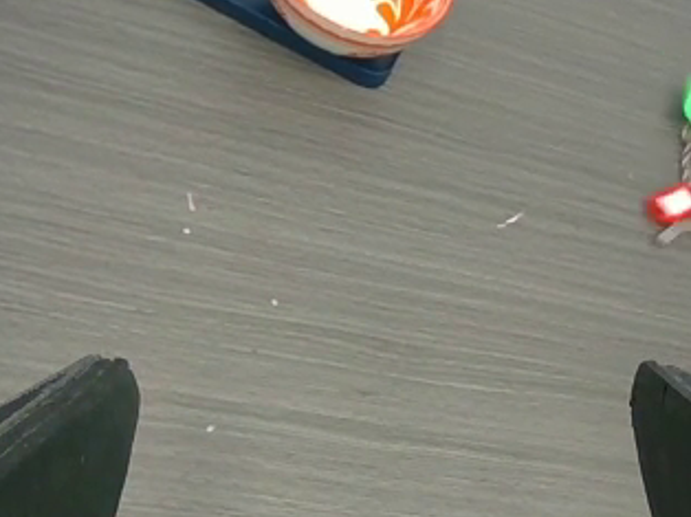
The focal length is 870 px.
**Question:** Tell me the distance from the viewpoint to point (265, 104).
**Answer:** 48.6 cm from the camera.

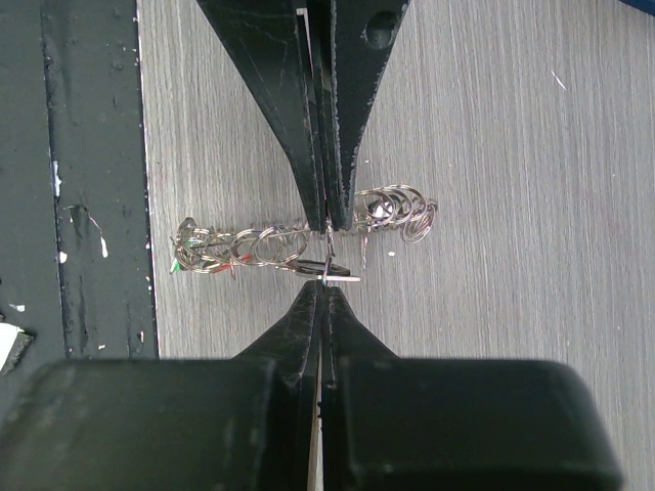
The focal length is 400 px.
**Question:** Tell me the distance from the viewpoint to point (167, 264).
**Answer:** 29.5 cm from the camera.

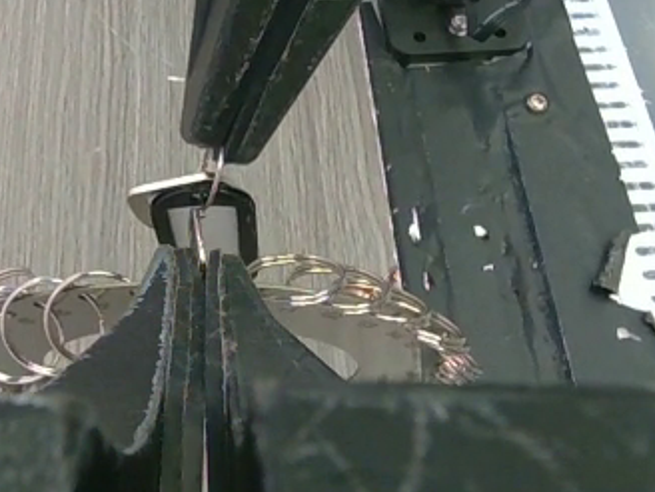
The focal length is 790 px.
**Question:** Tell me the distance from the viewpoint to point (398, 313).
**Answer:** 18.7 cm from the camera.

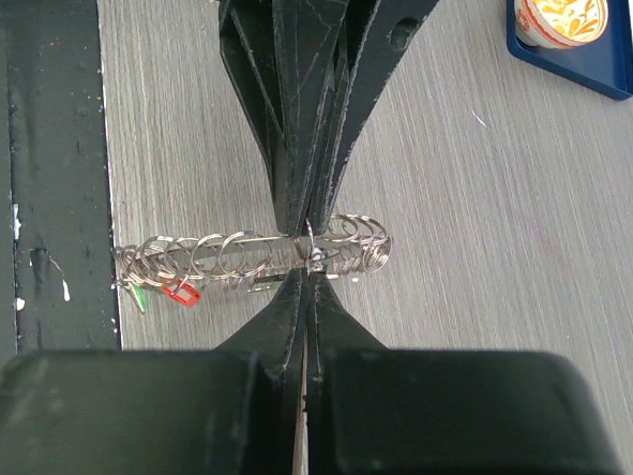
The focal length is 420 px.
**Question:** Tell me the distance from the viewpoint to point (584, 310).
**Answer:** 46.7 cm from the camera.

